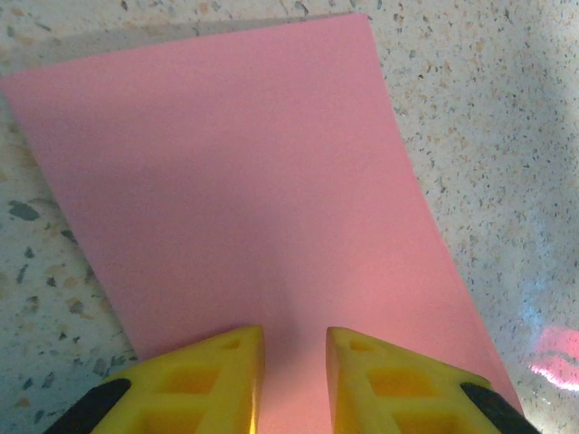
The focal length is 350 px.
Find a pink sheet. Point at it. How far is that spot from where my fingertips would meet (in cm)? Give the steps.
Where the fingertips would meet: pixel (294, 345), depth ≈ 9.3 cm
Pink sheet: pixel (230, 175), depth ≈ 8.8 cm
Ahead = object depth − fingertip depth = 8.8 − 9.3 = -0.5 cm
Right of the fingertips ≈ -1.6 cm
Down from the fingertips ≈ -4.4 cm
Distance = √(ahead² + right² + down²) = √((-0.5)² + (-1.6)² + (-4.4)²) = 4.7 cm
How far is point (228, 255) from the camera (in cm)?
8.9
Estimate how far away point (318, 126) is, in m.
0.103
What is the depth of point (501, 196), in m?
0.157
